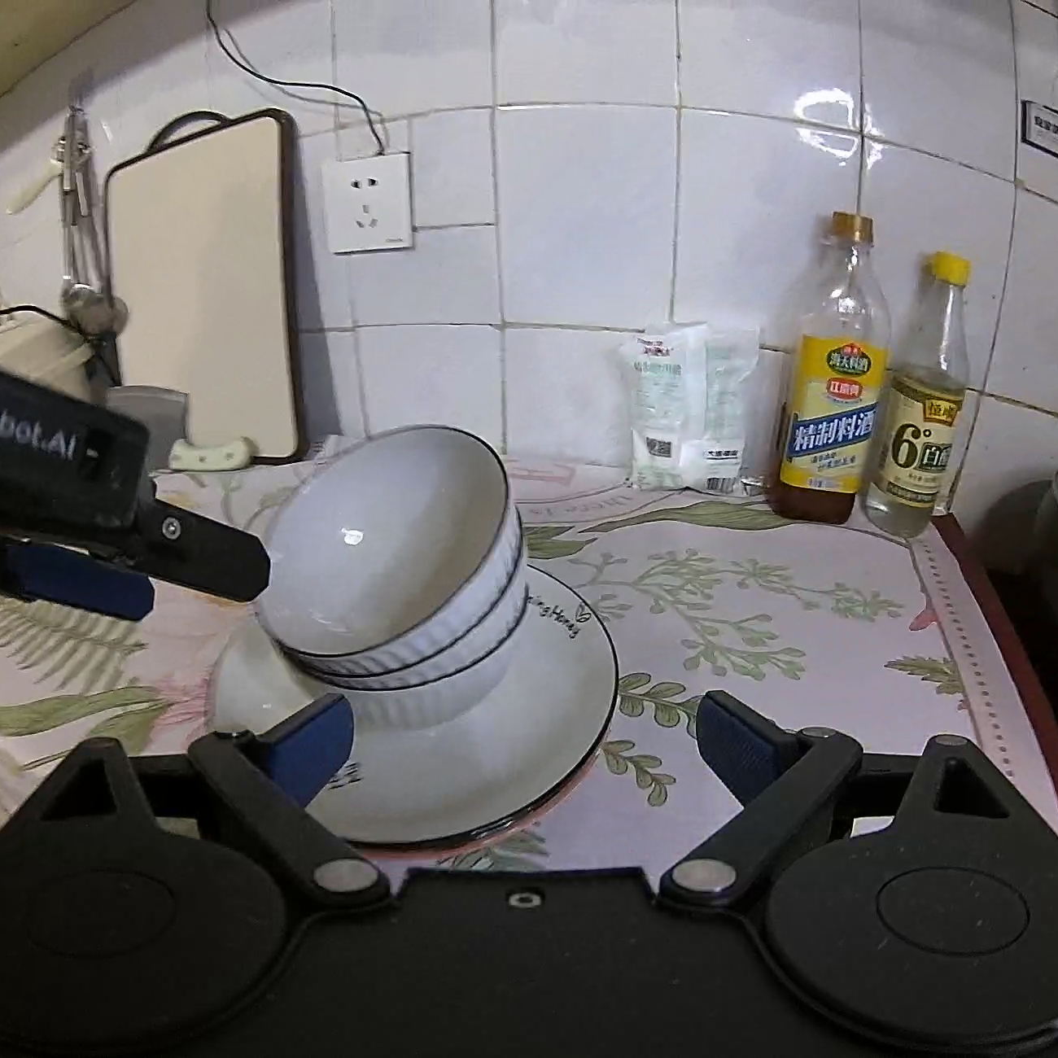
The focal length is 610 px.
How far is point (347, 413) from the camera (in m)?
0.614
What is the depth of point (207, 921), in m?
0.045
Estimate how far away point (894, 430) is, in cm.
43.3
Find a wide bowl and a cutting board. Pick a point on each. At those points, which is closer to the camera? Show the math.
Wide bowl: at (400, 545), depth ≈ 27.8 cm
Cutting board: at (200, 211), depth ≈ 47.5 cm
Comparison: 27.8 < 47.5
Closer to the camera: wide bowl
